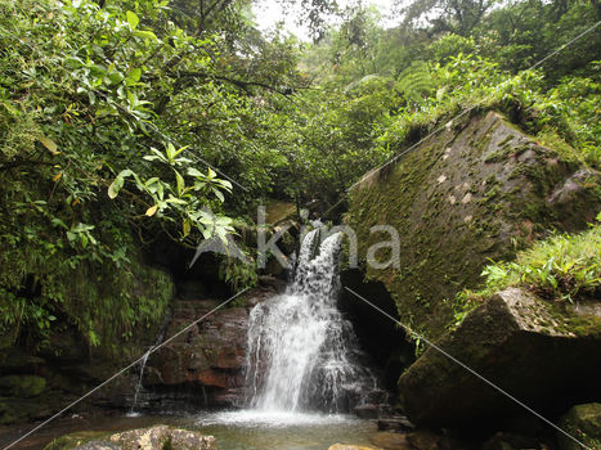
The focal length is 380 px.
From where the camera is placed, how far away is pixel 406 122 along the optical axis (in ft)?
21.1

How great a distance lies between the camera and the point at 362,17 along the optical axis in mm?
8294

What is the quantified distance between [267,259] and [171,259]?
2043 mm

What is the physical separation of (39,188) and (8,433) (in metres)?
3.06

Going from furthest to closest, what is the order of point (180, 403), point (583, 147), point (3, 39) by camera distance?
point (180, 403) > point (583, 147) > point (3, 39)

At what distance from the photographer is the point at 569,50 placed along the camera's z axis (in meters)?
10.1

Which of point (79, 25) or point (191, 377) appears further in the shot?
point (191, 377)

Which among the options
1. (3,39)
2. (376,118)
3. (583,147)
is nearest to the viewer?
(3,39)

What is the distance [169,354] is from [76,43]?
17.1ft

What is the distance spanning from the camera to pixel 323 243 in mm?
8533

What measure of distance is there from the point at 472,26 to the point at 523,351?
51.3ft

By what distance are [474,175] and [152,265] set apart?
231 inches

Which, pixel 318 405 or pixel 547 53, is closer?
pixel 318 405

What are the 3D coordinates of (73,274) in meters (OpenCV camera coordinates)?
(-3.15, 0.70, 5.18)

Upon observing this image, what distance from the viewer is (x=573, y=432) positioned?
109 inches

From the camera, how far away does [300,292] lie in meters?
8.11

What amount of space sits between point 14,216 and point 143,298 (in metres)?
2.88

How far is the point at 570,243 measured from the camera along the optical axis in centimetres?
348

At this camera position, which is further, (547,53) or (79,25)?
(547,53)

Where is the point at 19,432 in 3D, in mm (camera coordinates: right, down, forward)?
(-3543, 2630, 4624)

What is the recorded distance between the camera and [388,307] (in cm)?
532

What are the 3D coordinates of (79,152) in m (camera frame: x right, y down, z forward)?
(-2.20, -0.72, 3.76)

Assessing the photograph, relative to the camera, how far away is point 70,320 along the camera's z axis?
207 inches
